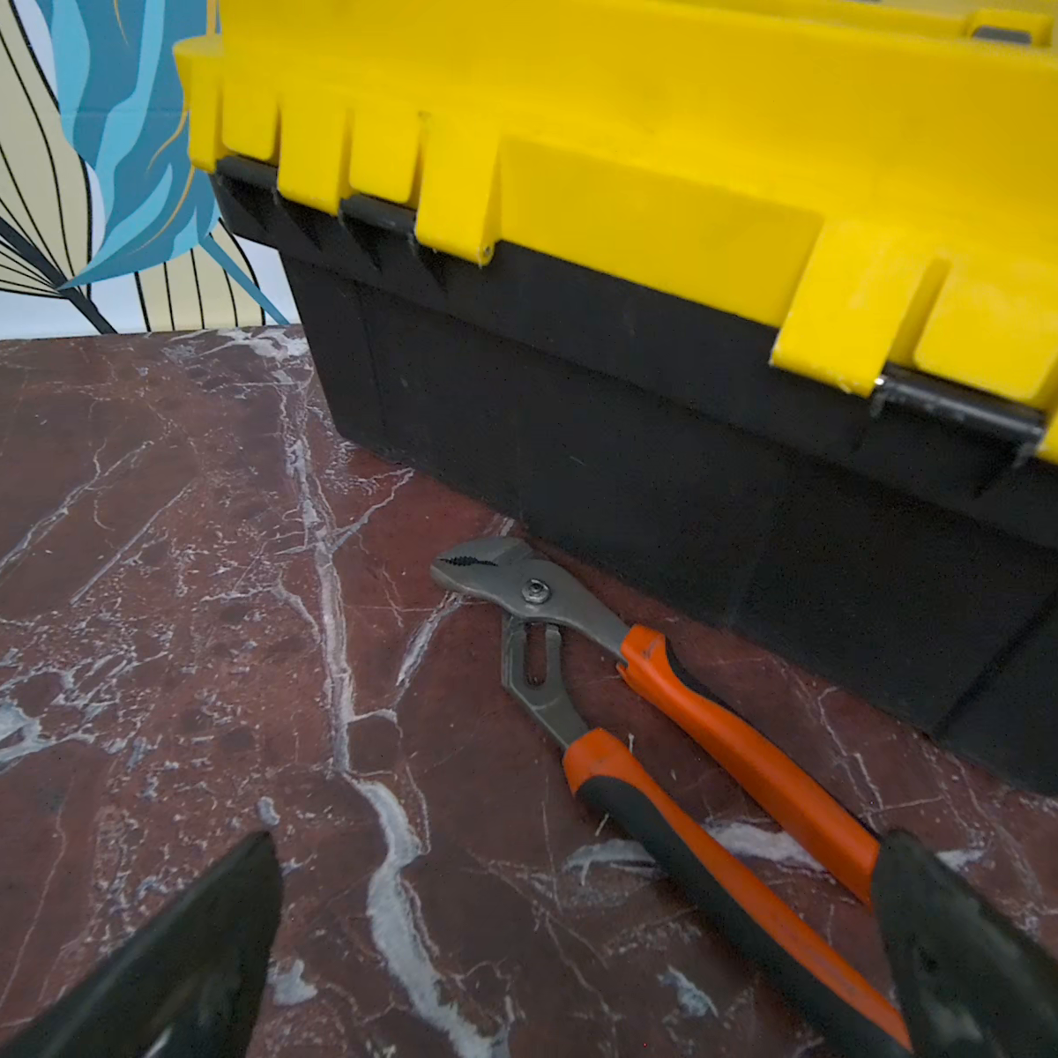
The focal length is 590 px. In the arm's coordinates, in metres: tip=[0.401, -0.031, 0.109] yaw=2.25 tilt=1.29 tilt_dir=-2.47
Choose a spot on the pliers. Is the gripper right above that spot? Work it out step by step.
Pliers: at (495, 567)
Where the gripper would land: (562, 1002)
Error right in the picture: about -0.032 m
Error up in the picture: about 0.130 m
Picture right, in the arm's axes = (cos(yaw), sin(yaw)) = (cos(2.25), sin(2.25)) = (-0.628, 0.778)
Picture up, in the arm's axes = (-sin(yaw), cos(yaw)) = (-0.778, -0.628)
Move = error right * picture right + error up * picture up = -0.032 * (-0.628, 0.778) + 0.130 * (-0.778, -0.628) = (-0.081, -0.107) m
Goal = tip + move = (0.401, -0.031) + (-0.081, -0.107) = (0.320, -0.138) m
Distance to move = sqrt((-0.081)^2 + (-0.107)^2) = 0.134 m
Lined up (within 0.02 m)? 0.134 >= 0.02, so no
